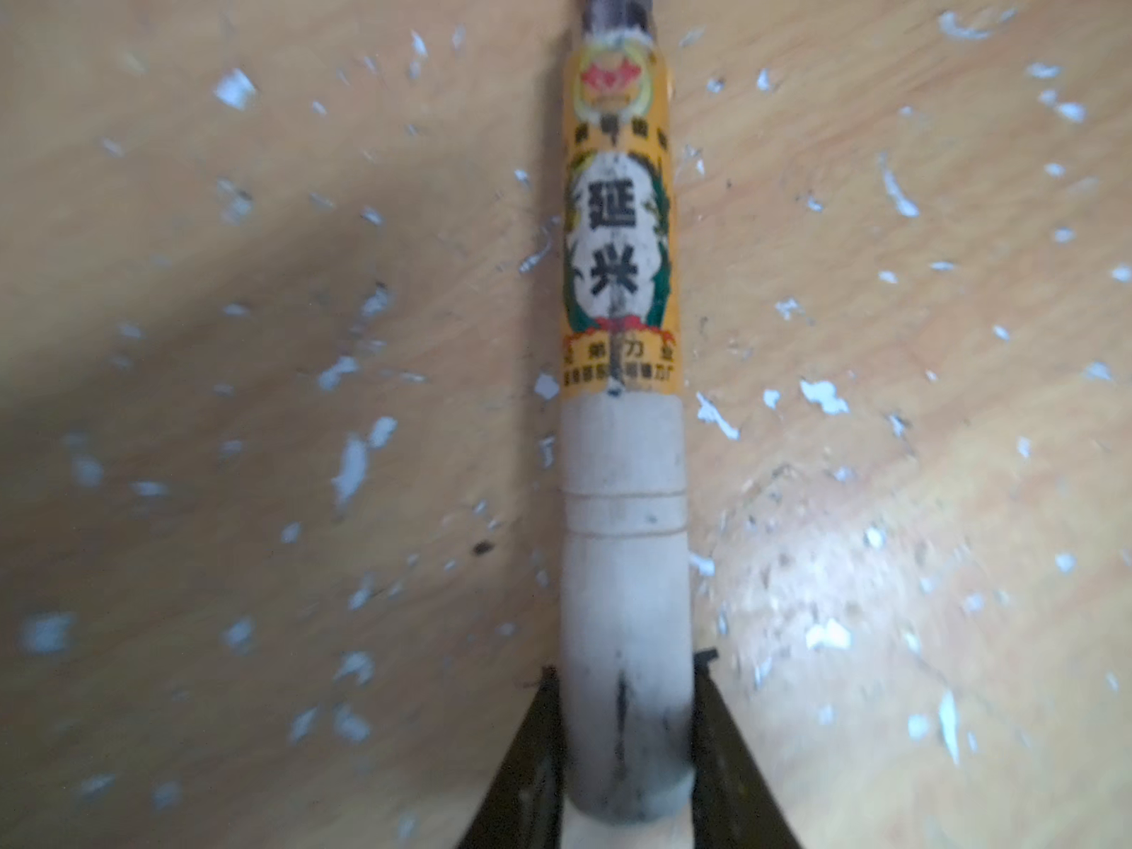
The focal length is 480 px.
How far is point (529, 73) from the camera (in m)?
0.10
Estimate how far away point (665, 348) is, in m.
0.09
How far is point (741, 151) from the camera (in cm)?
10.4
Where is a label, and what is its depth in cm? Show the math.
Position in the image: (623, 351)
Opposite edges: (608, 37), (622, 391)
Size in pixels = √((622 - 608)² + (391 - 37)²) = 354 px
Actual size ≈ 6.2 cm
Depth = focal length × actual size / size in pixels = 480 × 6.2 / 354 = 8.4 cm
